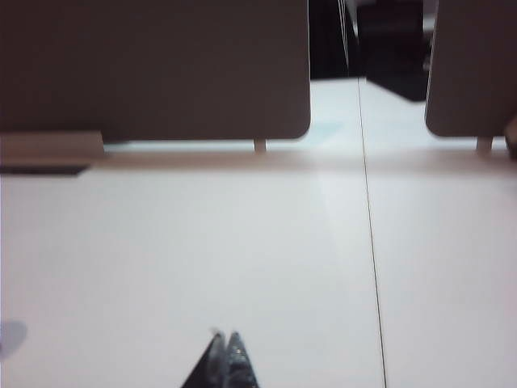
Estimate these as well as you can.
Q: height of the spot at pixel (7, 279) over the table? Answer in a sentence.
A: Its height is 0 mm.
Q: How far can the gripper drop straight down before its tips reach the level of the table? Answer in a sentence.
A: The tips are 172 mm up.
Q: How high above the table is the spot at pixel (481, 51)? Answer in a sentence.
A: It's 167 mm up.
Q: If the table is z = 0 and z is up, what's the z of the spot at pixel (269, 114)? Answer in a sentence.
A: It's 77 mm up.
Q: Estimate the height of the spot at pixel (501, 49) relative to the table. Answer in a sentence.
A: Its height is 169 mm.
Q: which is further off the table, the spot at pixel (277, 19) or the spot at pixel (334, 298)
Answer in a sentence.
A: It's the spot at pixel (277, 19).
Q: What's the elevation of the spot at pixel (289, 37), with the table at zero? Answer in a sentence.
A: Its height is 205 mm.
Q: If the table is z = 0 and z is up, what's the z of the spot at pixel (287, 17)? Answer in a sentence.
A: Its height is 235 mm.
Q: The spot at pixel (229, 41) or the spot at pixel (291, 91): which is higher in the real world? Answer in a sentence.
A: It's the spot at pixel (229, 41).
